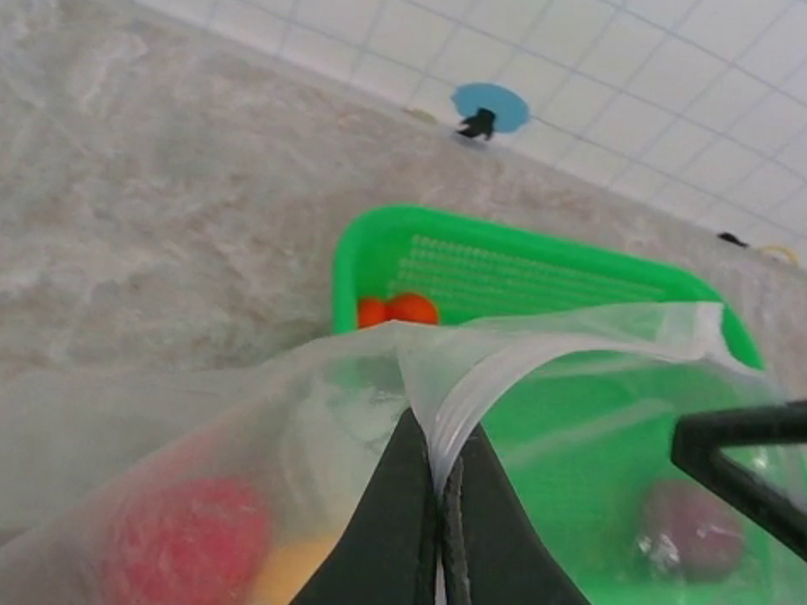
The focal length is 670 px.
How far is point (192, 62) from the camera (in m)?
0.622
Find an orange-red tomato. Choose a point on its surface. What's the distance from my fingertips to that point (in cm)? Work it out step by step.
Where the fingertips would meet: pixel (438, 439), depth ≈ 9.6 cm
Orange-red tomato: pixel (410, 308), depth ≈ 50.1 cm
Ahead = object depth − fingertip depth = 50.1 − 9.6 = 40.5 cm
Right of the fingertips ≈ -1.6 cm
Down from the fingertips ≈ 4.0 cm
Total distance = √(ahead² + right² + down²) = √(40.5² + (-1.6)² + 4.0²) = 40.7 cm
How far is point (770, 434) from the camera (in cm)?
20.4
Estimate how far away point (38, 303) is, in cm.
42.7
